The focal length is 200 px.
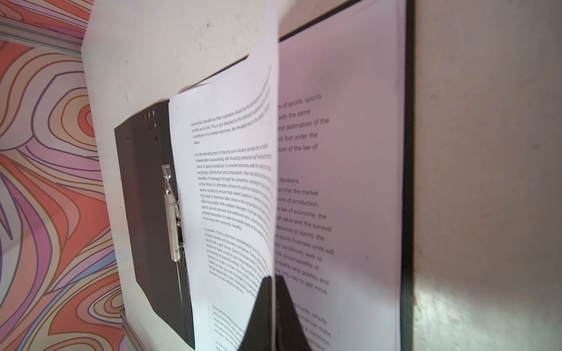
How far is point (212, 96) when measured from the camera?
17.4 centimetres

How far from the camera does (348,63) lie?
0.098 m

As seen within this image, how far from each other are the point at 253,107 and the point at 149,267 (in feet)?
1.111

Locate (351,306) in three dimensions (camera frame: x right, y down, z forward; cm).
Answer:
(4.7, 7.2, 11.4)

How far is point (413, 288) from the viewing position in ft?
0.310

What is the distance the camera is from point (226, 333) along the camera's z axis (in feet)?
0.675

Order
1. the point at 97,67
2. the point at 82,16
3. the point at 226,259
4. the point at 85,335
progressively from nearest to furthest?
the point at 226,259, the point at 97,67, the point at 82,16, the point at 85,335

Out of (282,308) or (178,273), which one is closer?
(282,308)

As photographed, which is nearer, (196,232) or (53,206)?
(196,232)

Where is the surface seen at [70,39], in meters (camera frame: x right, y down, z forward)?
(-0.540, -0.344, 0.529)

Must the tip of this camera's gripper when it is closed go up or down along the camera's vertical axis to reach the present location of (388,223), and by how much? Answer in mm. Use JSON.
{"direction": "up", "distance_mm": 28}

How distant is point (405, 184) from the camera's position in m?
0.090

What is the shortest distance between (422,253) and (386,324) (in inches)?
1.67

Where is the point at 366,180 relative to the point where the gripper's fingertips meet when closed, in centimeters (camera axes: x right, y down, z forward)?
(5.0, -4.8, 0.6)

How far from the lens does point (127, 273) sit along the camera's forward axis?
1.571 feet

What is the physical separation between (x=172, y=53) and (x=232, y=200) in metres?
0.170

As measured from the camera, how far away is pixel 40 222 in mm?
495

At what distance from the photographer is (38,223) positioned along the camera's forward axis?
49.2cm

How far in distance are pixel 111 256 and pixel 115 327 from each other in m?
0.201

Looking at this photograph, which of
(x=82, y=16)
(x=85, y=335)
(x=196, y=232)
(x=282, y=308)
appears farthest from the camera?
(x=85, y=335)

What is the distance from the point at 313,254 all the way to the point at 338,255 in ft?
0.057

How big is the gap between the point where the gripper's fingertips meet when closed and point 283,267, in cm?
5.3

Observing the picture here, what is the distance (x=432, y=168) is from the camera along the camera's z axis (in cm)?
8.4

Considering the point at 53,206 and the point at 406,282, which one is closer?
the point at 406,282

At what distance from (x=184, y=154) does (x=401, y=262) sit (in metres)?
0.208

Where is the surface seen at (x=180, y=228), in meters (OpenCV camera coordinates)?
(-0.109, 0.060, 0.238)

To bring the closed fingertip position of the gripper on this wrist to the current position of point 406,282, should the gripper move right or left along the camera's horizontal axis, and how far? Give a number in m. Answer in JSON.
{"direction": "right", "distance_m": 0.067}
